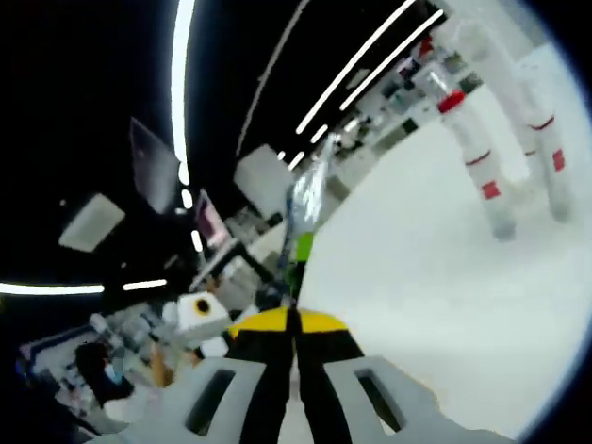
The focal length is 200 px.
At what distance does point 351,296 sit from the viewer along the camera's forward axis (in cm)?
26.7

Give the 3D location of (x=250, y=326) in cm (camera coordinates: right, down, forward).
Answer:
(-2.2, 5.1, 8.7)

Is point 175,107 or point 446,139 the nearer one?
point 446,139

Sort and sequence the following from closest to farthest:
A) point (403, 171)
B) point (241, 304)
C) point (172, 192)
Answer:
point (403, 171)
point (172, 192)
point (241, 304)

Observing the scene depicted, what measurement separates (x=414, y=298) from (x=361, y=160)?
9.126 ft

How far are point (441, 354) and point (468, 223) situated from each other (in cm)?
15.9

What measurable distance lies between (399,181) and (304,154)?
5.23m

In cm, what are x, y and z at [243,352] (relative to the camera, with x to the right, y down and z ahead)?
(-2.1, 5.3, 6.7)

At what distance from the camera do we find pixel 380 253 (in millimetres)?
302

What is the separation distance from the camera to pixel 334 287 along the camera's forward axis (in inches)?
12.94

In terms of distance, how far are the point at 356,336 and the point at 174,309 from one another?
0.24 m

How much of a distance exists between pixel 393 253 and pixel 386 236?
6.4 cm

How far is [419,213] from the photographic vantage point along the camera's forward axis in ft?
0.96

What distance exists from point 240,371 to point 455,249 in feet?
0.75

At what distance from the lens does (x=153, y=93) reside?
1.49 metres

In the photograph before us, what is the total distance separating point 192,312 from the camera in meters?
0.22

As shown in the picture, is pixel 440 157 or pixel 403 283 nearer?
pixel 403 283

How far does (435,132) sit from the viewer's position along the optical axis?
1.803ft

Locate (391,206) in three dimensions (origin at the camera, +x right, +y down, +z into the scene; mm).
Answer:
(212, -34, 409)

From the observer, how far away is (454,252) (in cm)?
16.8

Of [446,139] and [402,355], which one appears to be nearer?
[402,355]

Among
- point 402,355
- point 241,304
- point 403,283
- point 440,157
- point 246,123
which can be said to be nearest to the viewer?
point 402,355

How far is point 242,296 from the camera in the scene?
5.164ft
